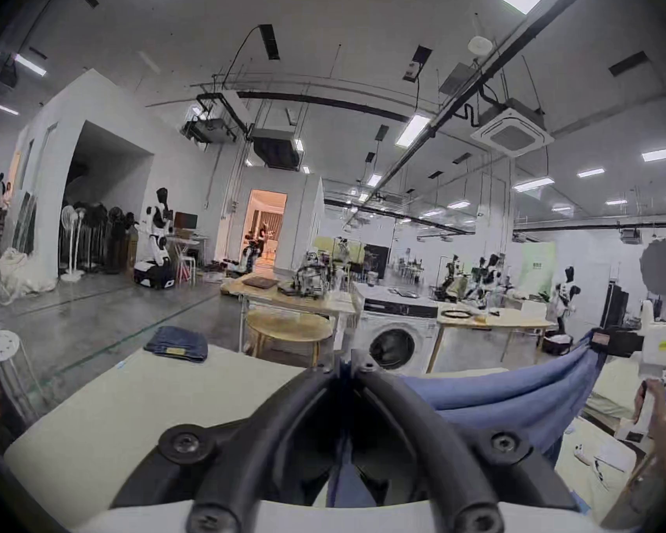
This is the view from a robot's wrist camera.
what is distance of the spot at pixel (435, 119) to the camera
Tell me briefly. -> The camera is 3.33 m from the spot at pixel (435, 119).
What's the camera depth reading for the spot at pixel (221, 221)? Tell me briefly. -> The spot at pixel (221, 221) sits about 5.45 m away.
which is deeper the spot at pixel (384, 225) or the spot at pixel (313, 225)
Tell me briefly. -> That's the spot at pixel (384, 225).
How much is the distance from the spot at pixel (209, 274) to the spot at pixel (221, 221)? Tell me briefly. -> Straight line: 1.77 m.
